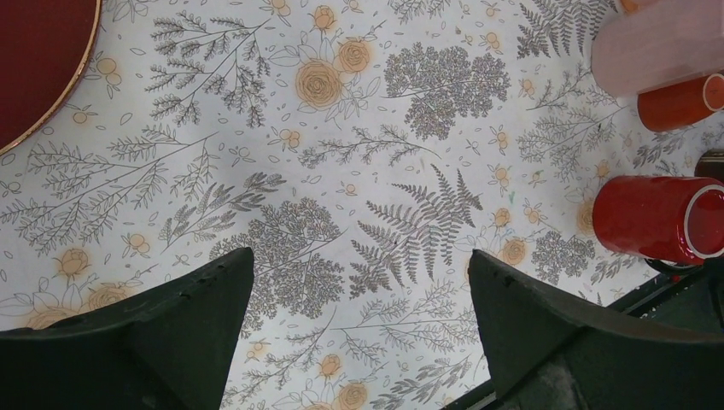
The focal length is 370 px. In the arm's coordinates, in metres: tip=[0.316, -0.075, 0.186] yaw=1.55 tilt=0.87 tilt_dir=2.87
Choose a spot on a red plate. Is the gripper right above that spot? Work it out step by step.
Red plate: pixel (49, 27)
Where the gripper would land: (304, 223)
Gap right in the image: about -0.178 m
Gap up in the image: about 0.140 m
Image right, in the arm's axes = (cos(yaw), sin(yaw)) = (cos(1.55), sin(1.55)) = (0.021, 1.000)
Image up, in the arm's axes = (-sin(yaw), cos(yaw)) = (-1.000, 0.021)
Move = gap right * image right + gap up * image up = -0.178 * (0.021, 1.000) + 0.140 * (-1.000, 0.021) = (-0.144, -0.175) m
New position = tip + move = (0.316, -0.075) + (-0.144, -0.175) = (0.172, -0.250) m
Distance to move = sqrt((-0.144)^2 + (-0.175)^2) = 0.227 m
Lined up (within 0.02 m)? 0.227 >= 0.02, so no
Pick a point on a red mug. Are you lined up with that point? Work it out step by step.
Red mug: pixel (656, 213)
Where the gripper would land: (304, 223)
Gap right in the image: about 0.322 m
Gap up in the image: about 0.007 m
Image right, in the arm's axes = (cos(yaw), sin(yaw)) = (cos(1.55), sin(1.55)) = (0.021, 1.000)
Image up, in the arm's axes = (-sin(yaw), cos(yaw)) = (-1.000, 0.021)
Move = gap right * image right + gap up * image up = 0.322 * (0.021, 1.000) + 0.007 * (-1.000, 0.021) = (0.000, 0.322) m
New position = tip + move = (0.316, -0.075) + (0.000, 0.322) = (0.316, 0.247) m
Distance to move = sqrt(0.000^2 + 0.322^2) = 0.322 m
Lined up (within 0.02 m)? 0.322 >= 0.02, so no
